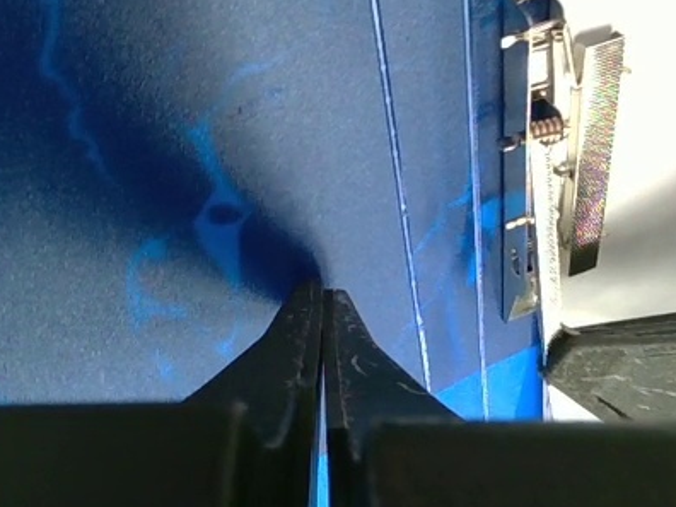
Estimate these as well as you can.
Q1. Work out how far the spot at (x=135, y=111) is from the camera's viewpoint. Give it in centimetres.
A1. 10.8 centimetres

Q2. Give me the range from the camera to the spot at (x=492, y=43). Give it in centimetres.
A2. 12.9 centimetres

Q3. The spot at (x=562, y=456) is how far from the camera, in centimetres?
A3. 3.5 centimetres

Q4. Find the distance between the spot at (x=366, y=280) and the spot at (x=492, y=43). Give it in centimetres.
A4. 5.9 centimetres

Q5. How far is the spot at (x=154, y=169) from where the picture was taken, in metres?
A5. 0.116 metres

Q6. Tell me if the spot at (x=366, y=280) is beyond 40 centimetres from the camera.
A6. no

